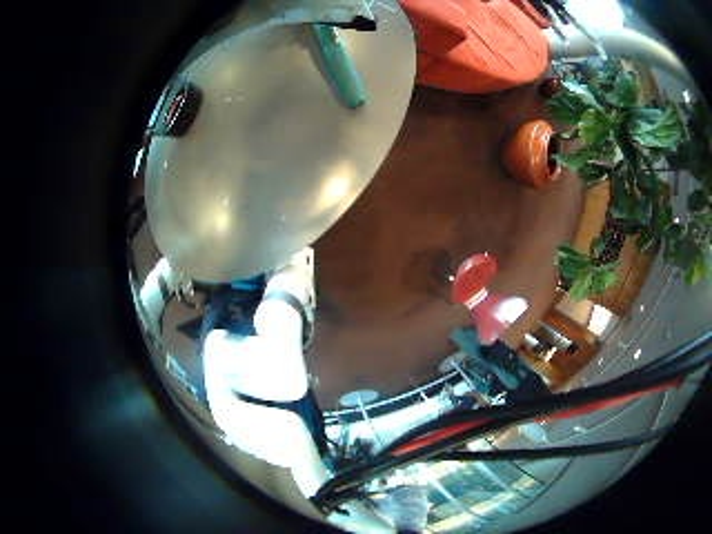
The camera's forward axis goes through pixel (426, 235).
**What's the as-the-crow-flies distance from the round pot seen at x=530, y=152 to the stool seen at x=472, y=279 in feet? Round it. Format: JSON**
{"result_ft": 4}

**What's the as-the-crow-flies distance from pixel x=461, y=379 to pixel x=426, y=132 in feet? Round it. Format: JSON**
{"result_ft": 13}

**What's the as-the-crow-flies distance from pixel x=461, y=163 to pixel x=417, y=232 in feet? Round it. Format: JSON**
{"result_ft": 2}

